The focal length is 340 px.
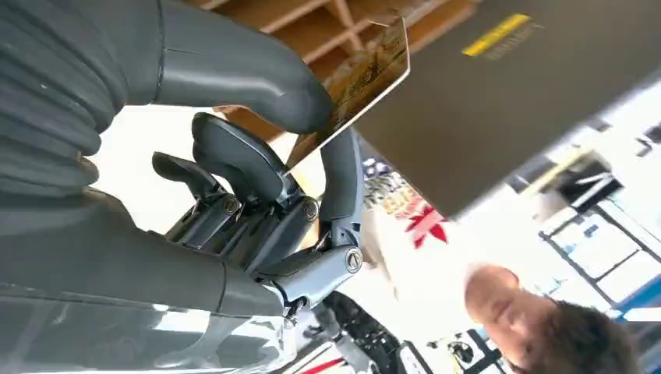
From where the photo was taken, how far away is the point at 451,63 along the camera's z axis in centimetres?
35.5

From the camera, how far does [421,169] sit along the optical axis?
290mm

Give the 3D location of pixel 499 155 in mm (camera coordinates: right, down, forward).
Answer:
(135, -27, 269)

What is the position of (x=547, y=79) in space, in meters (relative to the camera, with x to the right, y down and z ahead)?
(0.191, -0.097, 0.294)

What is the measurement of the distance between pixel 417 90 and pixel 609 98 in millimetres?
158

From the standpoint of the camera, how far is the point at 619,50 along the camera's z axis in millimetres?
280

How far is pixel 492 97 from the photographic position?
307 millimetres

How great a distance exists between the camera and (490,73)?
0.325 m

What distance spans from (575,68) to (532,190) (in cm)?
279.0

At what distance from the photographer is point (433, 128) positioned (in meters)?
0.312

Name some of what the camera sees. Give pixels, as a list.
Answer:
- card (360, 85)

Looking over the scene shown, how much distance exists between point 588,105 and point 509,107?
0.056 metres

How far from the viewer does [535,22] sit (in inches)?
13.43

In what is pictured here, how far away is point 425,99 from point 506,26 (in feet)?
0.413

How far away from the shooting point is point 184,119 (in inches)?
14.20
